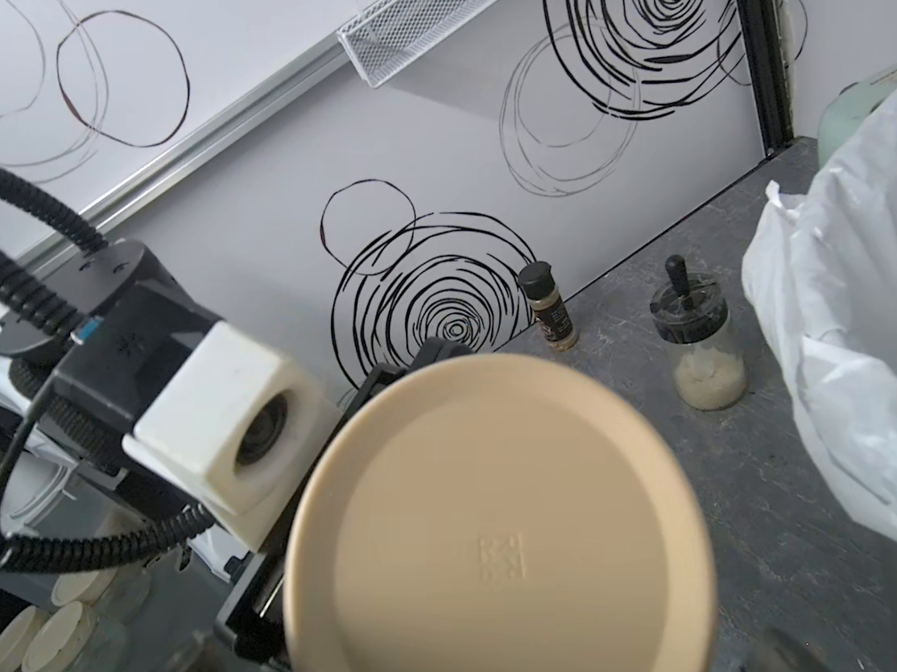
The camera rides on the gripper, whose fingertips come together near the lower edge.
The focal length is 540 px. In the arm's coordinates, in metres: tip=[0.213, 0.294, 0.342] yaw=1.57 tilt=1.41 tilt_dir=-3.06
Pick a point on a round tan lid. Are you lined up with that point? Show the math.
Round tan lid: at (500, 592)
Where the gripper would land if lowered straight down: (491, 659)
Offset right in the picture ≈ 0.004 m
Offset up in the picture ≈ 0.008 m
Picture right, in the arm's axes = (cos(yaw), sin(yaw)) = (cos(1.57), sin(1.57)) = (0.001, 1.000)
Picture up, in the arm's axes = (-sin(yaw), cos(yaw)) = (-1.000, 0.001)
Move = offset right × picture right + offset up × picture up = 0.004 × (0.001, 1.000) + 0.008 × (-1.000, 0.001) = (-0.008, 0.004) m
Target = tip + move = (0.213, 0.294) + (-0.008, 0.004) = (0.205, 0.298) m
Length of the move = √((-0.008)² + 0.004²) = 0.009 m
Lined up (within 0.02 m)? 0.009 < 0.02, so yes
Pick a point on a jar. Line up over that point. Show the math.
Jar: at (688, 307)
Where the gripper would land if lowered straight down: (491, 659)
Offset right in the picture ≈ 0.083 m
Offset up in the picture ≈ 0.345 m
Picture right, in the arm's axes = (cos(yaw), sin(yaw)) = (cos(1.57), sin(1.57)) = (0.001, 1.000)
Picture up, in the arm's axes = (-sin(yaw), cos(yaw)) = (-1.000, 0.001)
Move = offset right × picture right + offset up × picture up = 0.083 × (0.001, 1.000) + 0.345 × (-1.000, 0.001) = (-0.345, 0.083) m
Target = tip + move = (0.213, 0.294) + (-0.345, 0.083) = (-0.132, 0.377) m
Length of the move = √((-0.345)² + 0.083²) = 0.355 m
Lined up already (within 0.02 m)? 0.355 ≥ 0.02, so no
